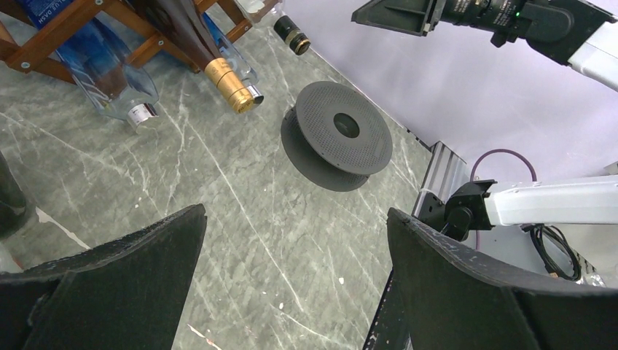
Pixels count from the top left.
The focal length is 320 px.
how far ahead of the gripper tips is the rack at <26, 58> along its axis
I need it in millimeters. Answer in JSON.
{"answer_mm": 221}

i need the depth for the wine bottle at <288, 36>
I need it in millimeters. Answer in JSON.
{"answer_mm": 461}

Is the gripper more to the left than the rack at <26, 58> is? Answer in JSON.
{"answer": false}

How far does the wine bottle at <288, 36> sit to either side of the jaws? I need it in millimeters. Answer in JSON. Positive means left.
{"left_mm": 26}

